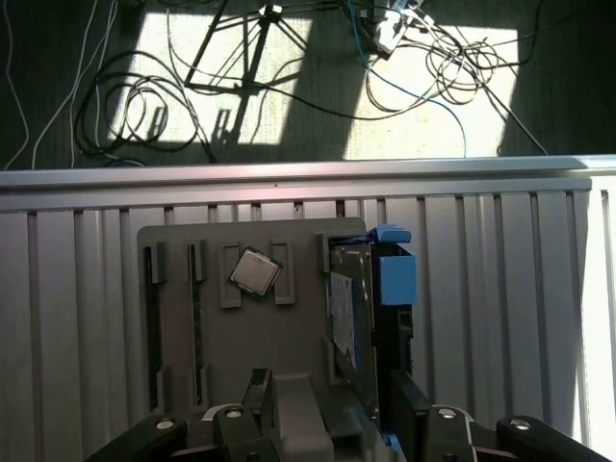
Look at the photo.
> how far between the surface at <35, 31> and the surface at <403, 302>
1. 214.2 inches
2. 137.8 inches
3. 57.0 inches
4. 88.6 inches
3
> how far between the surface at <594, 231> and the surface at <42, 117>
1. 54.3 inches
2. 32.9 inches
1
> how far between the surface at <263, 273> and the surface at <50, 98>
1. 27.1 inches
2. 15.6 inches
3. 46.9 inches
3
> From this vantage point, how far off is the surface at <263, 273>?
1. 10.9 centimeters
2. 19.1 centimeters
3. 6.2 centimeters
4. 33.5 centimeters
4
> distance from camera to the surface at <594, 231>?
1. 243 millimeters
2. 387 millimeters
2
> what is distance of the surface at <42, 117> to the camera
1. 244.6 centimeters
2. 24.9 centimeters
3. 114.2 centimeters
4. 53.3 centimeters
3
